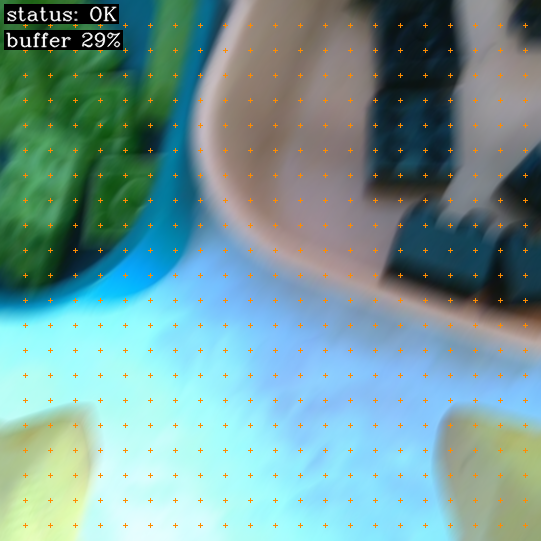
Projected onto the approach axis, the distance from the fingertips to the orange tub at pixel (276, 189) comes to 0.13 m.
